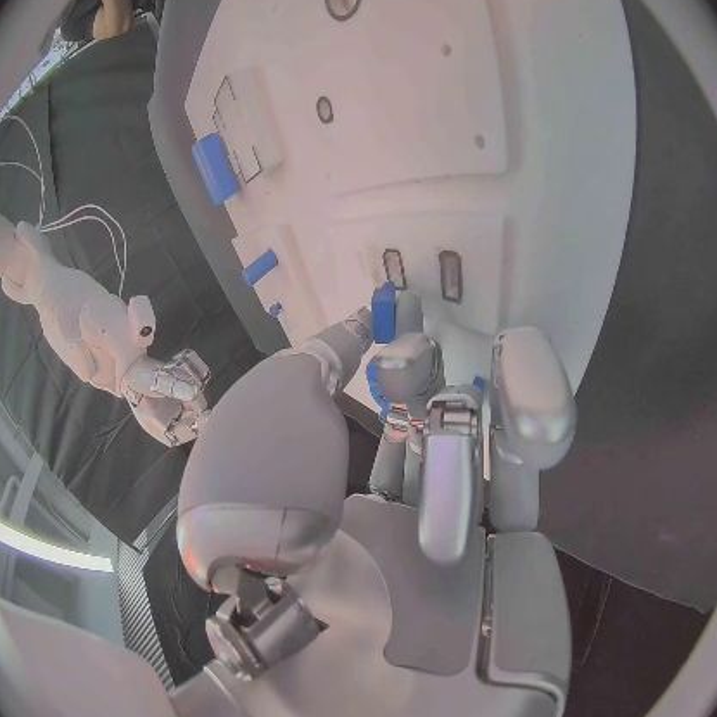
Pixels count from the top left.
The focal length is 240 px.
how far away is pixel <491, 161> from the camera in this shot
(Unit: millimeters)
about 70 mm

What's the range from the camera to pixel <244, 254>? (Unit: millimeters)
about 296 mm

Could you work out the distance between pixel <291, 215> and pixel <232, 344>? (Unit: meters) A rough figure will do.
about 1.19 m

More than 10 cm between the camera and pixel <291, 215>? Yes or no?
yes

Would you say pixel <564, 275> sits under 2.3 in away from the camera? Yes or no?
no

